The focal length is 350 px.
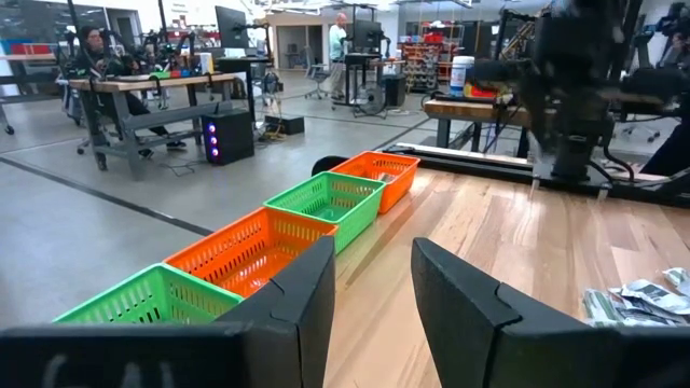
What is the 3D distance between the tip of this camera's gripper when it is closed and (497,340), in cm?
5.3

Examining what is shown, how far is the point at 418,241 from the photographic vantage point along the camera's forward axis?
0.102 m

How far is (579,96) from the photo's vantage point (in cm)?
34.3

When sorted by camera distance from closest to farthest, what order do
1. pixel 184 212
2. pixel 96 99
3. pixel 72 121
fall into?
pixel 184 212 < pixel 96 99 < pixel 72 121

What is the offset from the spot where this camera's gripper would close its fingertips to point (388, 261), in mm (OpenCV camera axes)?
(41, 60, 321)

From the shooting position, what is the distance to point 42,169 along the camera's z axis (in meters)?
3.300

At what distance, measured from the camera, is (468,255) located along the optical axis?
44.4cm

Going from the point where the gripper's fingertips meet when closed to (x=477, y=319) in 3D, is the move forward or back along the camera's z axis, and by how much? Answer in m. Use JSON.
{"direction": "back", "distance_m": 0.043}

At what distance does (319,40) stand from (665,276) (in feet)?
18.950

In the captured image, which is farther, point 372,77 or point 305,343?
point 372,77

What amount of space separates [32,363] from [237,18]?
4.078 metres

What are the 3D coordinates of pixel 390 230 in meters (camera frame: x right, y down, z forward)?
(0.063, 0.047, 0.506)

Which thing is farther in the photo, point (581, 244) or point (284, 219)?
point (581, 244)

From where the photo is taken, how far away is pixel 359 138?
4.296 meters

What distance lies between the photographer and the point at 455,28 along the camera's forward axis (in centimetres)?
525.8

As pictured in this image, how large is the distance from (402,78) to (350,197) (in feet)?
17.293

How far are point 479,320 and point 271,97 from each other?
528.1cm

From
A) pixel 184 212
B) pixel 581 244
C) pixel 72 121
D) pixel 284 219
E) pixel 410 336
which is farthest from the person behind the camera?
pixel 72 121

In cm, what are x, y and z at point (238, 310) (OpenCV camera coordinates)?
(-1.9, 2.0, 6.2)

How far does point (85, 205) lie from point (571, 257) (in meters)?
3.067

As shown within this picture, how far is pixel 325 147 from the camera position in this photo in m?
3.957

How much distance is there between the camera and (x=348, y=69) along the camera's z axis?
17.485ft

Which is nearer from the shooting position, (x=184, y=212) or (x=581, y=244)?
(x=581, y=244)

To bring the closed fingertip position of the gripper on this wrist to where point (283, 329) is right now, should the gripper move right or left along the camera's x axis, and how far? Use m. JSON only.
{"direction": "left", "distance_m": 0.020}

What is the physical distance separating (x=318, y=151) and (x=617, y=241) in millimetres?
3460

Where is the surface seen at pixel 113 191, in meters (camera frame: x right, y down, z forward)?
(-1.884, -0.048, 2.793)

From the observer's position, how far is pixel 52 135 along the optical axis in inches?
167.41
